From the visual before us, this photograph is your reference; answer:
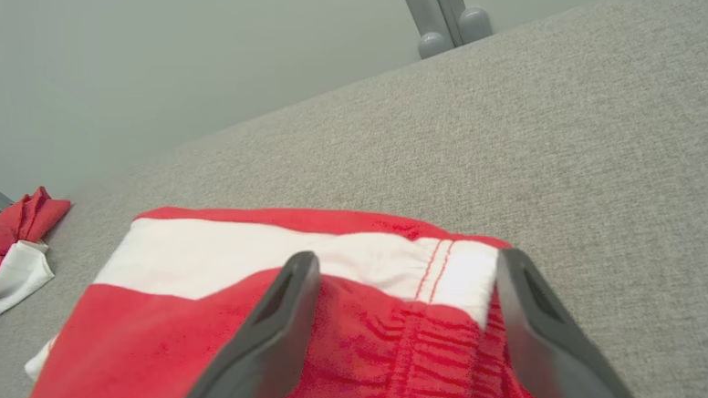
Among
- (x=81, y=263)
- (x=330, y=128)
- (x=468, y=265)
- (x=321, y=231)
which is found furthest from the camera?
(x=81, y=263)

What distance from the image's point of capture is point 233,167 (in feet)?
1.063

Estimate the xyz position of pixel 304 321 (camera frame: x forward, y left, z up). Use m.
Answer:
(0.093, 0.010, -0.026)

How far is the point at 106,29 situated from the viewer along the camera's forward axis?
0.663 metres

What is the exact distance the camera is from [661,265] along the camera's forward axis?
0.441 ft

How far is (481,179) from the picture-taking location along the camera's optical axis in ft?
0.645

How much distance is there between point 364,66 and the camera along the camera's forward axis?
648mm

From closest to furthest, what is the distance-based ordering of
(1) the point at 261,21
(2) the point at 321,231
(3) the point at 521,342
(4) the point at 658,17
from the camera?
(3) the point at 521,342 → (2) the point at 321,231 → (4) the point at 658,17 → (1) the point at 261,21

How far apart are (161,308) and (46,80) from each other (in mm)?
768

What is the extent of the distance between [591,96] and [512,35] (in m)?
0.105

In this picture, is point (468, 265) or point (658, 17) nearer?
point (468, 265)

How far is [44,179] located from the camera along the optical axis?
3.023 feet

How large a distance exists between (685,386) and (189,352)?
0.440ft

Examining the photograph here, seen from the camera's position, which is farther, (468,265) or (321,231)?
(321,231)

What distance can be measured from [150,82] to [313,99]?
0.464 meters

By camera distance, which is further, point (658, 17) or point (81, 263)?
point (81, 263)

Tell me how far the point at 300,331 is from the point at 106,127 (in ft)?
2.717

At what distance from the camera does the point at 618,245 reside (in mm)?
146

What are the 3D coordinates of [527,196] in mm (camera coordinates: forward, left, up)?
(178, -71, 1)

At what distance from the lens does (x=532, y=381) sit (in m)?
0.077

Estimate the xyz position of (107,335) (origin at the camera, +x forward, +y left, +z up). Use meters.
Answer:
(0.138, 0.074, -0.041)

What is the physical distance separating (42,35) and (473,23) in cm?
60.9

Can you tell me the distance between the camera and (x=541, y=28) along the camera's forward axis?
0.278m
